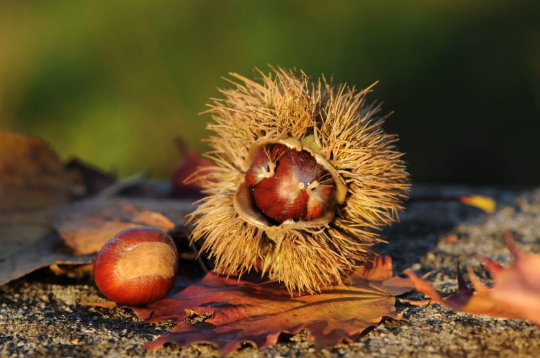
range to the spot at pixel column 328, row 269 = 287 mm
3D distance between the spiky husk at column 333, row 143 and the orange autumn leaf at column 277, row 309 = 56 mm
the orange autumn leaf at column 277, row 309 distance to camera = 280 mm
camera range to the spiky husk = 290 mm
distance the fallen chestnut at column 136, row 266 to the spot at pixel column 328, row 256 = 62 mm
depth at the fallen chestnut at column 136, row 266 = 287 mm
